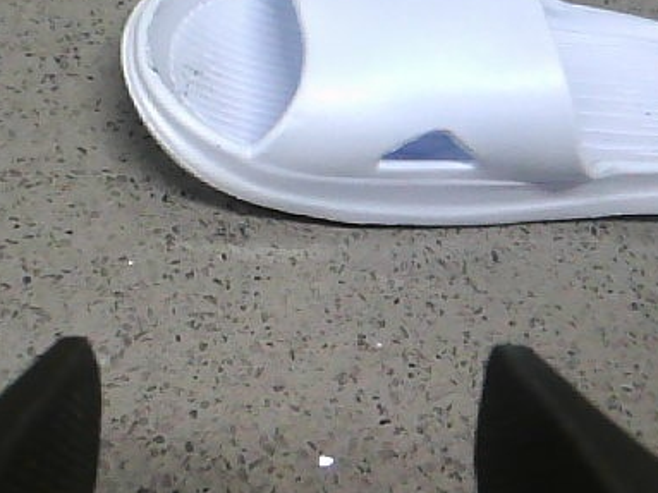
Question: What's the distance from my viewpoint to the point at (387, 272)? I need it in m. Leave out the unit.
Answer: 0.260

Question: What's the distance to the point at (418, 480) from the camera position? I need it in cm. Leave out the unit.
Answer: 23.1

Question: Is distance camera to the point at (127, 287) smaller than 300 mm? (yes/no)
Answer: yes

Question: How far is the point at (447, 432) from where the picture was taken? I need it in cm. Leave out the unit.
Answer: 24.0

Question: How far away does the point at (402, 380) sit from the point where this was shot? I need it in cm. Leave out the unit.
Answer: 24.3

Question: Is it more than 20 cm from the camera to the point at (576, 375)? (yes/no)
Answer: yes

